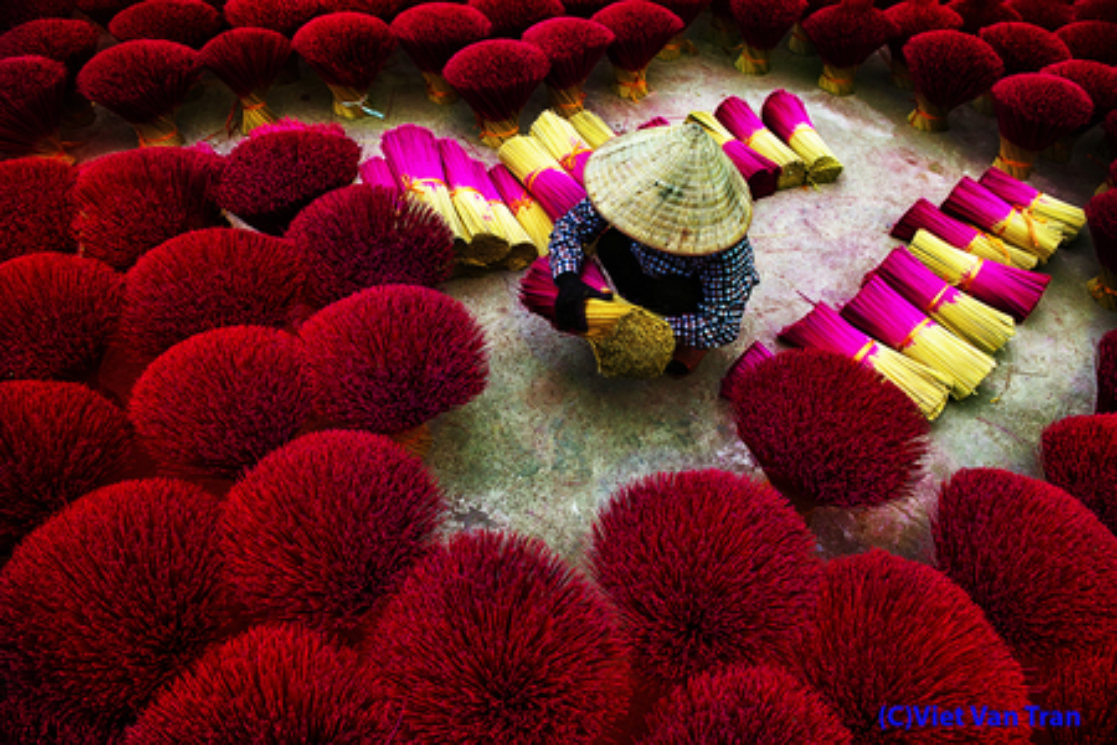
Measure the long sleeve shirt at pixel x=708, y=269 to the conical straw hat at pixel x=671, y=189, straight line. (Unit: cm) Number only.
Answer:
25.1
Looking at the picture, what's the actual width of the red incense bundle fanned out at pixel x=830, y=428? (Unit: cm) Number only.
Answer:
42.5
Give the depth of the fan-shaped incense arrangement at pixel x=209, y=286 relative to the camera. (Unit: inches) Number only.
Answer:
60.7
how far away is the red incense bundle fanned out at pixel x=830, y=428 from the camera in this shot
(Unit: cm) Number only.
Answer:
147.6
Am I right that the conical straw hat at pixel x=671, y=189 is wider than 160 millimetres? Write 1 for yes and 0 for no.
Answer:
1
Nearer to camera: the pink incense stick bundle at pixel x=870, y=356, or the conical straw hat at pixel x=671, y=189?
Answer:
conical straw hat
